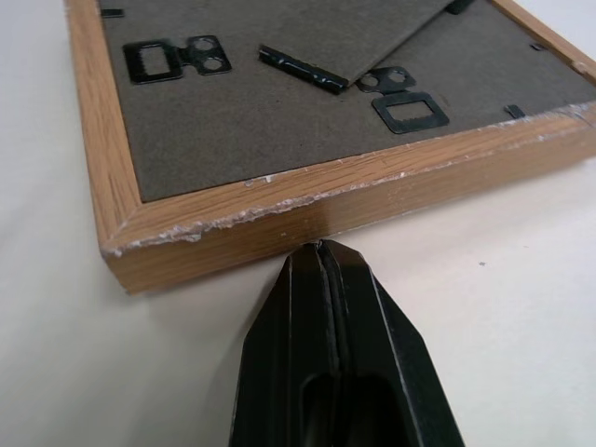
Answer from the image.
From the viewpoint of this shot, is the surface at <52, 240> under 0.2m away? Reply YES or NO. YES.
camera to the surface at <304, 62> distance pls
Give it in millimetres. That's 112mm.
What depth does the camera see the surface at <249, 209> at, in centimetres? The depth is 7.9cm.
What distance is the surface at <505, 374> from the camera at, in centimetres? Estimated at 9.2cm.
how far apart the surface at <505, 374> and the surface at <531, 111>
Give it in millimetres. roughly 79mm
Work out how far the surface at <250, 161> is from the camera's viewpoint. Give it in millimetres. Around 88mm.
